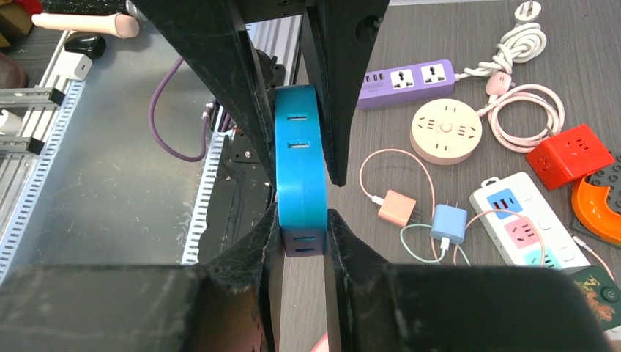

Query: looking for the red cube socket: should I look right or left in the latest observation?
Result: Right.
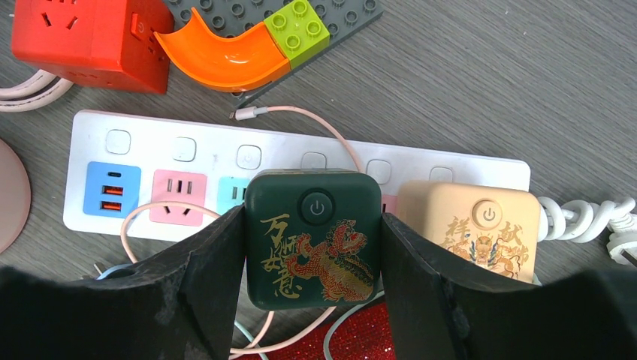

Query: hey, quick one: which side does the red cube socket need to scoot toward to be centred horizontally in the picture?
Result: Right.
